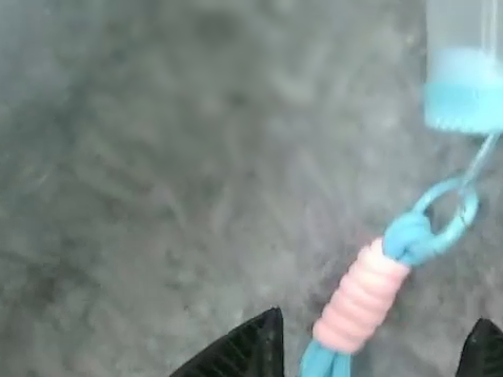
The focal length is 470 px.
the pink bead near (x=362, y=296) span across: 1.6 centimeters
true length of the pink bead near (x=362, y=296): 3.2 centimeters
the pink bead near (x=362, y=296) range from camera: 13.6 centimeters
